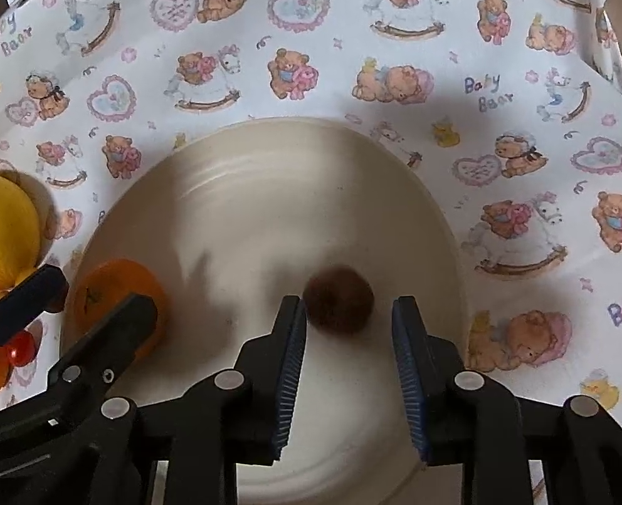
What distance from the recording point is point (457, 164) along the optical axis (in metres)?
0.200

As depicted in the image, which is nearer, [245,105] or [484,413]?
[484,413]

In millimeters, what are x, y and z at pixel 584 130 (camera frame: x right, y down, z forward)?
(159, -68, 175)

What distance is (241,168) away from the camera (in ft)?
0.639

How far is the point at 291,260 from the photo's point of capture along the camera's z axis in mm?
172

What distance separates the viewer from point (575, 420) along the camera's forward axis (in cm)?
6.1

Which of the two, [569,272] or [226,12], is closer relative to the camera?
[569,272]

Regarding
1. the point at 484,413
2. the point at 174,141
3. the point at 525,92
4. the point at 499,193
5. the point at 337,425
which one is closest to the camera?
the point at 484,413

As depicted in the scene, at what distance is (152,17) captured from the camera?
17.1 cm

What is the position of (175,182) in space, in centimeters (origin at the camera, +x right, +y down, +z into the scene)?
(-7.5, -3.7, 20.0)

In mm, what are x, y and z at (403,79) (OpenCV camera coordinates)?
(54, -102, 207)

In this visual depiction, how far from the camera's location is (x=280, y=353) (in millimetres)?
96

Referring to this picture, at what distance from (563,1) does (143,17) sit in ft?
0.878

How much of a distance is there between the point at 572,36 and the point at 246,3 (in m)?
0.222

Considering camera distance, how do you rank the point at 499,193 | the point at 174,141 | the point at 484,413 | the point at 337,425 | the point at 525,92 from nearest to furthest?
the point at 484,413 → the point at 337,425 → the point at 499,193 → the point at 525,92 → the point at 174,141

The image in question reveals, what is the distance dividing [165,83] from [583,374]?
0.874 feet

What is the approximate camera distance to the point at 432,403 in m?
0.076

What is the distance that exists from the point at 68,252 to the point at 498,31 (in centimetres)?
32.7

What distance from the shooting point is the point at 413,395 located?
0.082m

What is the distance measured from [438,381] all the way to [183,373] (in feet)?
0.412

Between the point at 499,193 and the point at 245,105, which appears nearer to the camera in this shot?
the point at 499,193

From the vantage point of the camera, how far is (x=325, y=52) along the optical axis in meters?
0.207

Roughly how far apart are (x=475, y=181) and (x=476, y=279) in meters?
0.061
